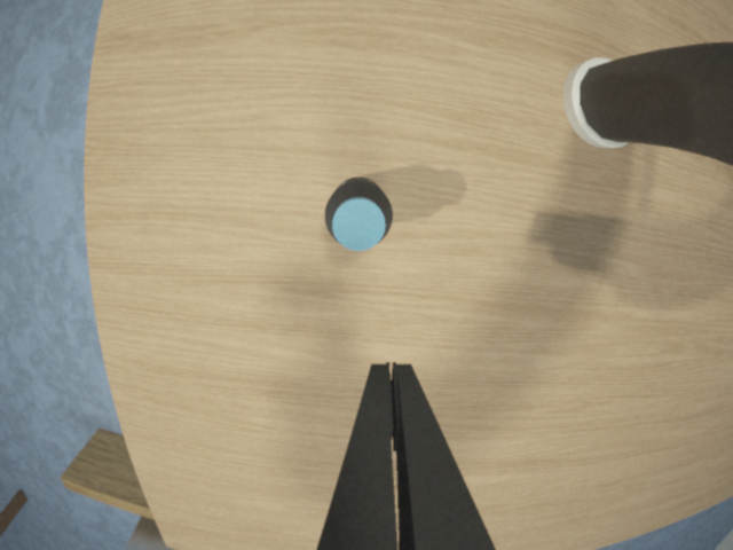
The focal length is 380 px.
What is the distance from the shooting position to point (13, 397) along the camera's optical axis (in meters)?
1.29

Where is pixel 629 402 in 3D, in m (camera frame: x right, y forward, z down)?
(0.358, 0.411, 0.174)

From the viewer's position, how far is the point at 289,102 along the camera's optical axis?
301 millimetres

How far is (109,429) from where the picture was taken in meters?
1.33

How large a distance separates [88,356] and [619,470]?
5.570 feet

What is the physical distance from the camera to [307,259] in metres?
0.34

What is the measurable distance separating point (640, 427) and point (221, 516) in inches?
24.96

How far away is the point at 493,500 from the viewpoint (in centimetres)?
45.1

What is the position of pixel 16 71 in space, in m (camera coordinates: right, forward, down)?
(-1.356, 0.867, -0.788)

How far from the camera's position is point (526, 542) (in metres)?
0.50

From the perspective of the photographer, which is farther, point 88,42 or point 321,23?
point 88,42

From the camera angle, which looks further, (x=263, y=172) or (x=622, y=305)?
(x=622, y=305)

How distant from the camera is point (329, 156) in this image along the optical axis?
12.47 inches

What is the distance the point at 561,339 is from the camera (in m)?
0.38

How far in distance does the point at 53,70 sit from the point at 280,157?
53.18 inches

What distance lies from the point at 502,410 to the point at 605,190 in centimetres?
26.8

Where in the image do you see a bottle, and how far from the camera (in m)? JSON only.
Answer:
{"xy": [359, 213], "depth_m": 0.212}

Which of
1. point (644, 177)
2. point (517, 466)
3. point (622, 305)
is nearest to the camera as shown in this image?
point (644, 177)
